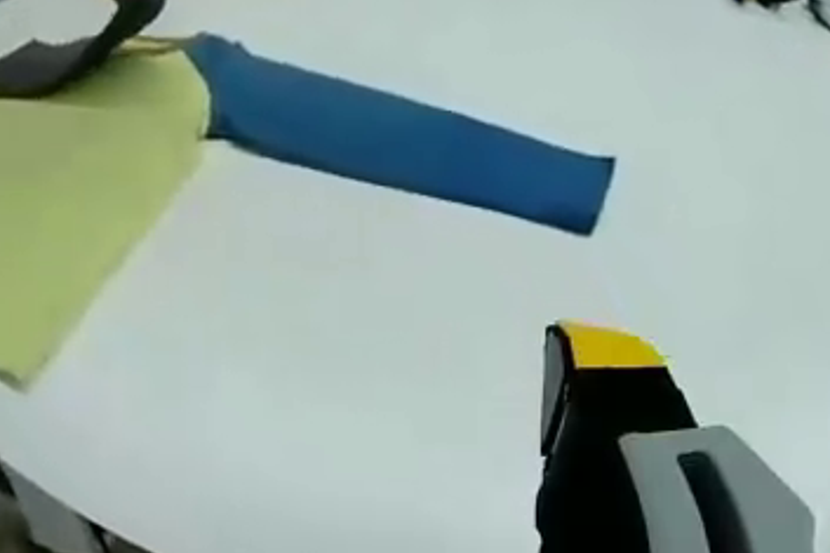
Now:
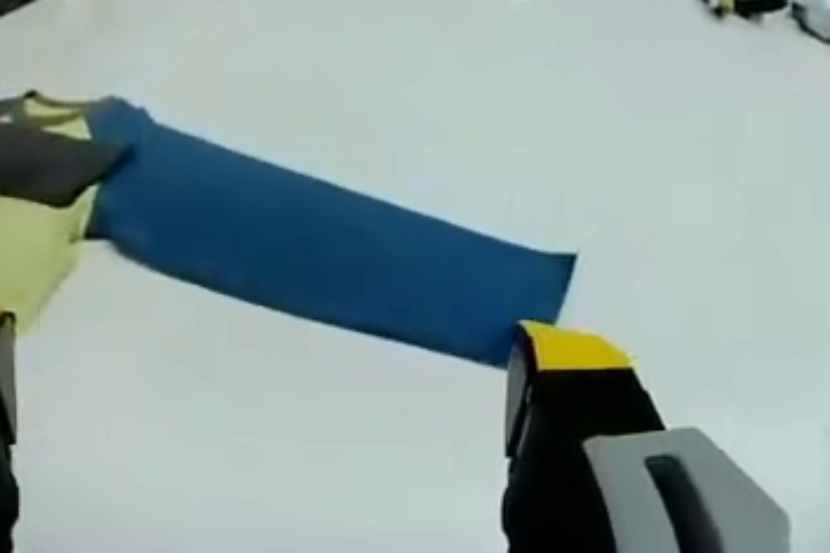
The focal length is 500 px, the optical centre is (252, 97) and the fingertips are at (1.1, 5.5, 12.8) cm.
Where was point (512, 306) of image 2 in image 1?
[565, 191]
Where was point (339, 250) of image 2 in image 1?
[426, 146]
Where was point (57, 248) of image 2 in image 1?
[179, 148]
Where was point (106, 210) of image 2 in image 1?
[226, 116]
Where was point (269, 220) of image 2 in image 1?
[366, 125]
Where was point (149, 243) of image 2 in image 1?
[267, 141]
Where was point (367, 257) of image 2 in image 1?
[449, 152]
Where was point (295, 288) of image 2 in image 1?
[393, 172]
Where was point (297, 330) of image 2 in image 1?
[400, 201]
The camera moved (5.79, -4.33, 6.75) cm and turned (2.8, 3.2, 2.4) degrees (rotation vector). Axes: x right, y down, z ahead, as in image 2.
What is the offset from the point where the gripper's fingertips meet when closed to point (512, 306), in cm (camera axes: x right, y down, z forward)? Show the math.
Same point in image 1: (565, 191)
Lens distortion: too large to triangulate
Estimated depth ≈ 22.3 cm
Right of the camera ≈ 13.8 cm
Down from the camera ≈ 11.1 cm
Offset = (right, down, depth) - fingertips = (13.8, 11.1, 22.3) - (1.1, 5.5, 12.8) = (12.7, 5.6, 9.5) cm
Between the fingers? no
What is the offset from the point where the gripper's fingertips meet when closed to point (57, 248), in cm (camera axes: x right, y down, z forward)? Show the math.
Same point in image 1: (179, 148)
Lens distortion: too large to triangulate
Estimated depth ≈ 31.2 cm
Right of the camera ≈ -13.4 cm
Down from the camera ≈ 10.3 cm
Offset = (right, down, depth) - fingertips = (-13.4, 10.3, 31.2) - (1.1, 5.5, 12.8) = (-14.5, 4.8, 18.4) cm
Between the fingers? no
